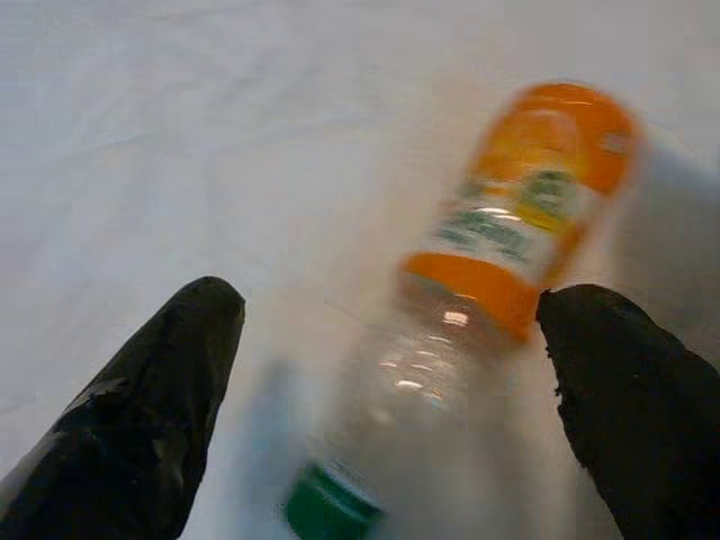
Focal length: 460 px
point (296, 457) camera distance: 7 inches
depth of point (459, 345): 6 inches
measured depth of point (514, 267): 6 inches
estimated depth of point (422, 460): 6 inches
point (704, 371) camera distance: 3 inches
